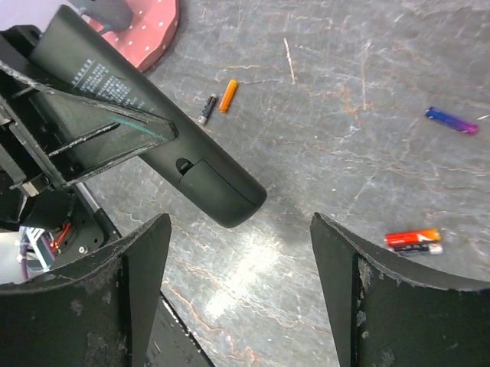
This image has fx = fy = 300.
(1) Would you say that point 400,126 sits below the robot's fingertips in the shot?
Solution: No
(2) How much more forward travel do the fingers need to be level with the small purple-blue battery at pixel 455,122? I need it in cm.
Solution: About 13.3cm
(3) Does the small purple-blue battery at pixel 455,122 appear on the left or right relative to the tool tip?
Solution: Right
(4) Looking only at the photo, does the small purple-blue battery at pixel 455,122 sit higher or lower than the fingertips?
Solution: Higher
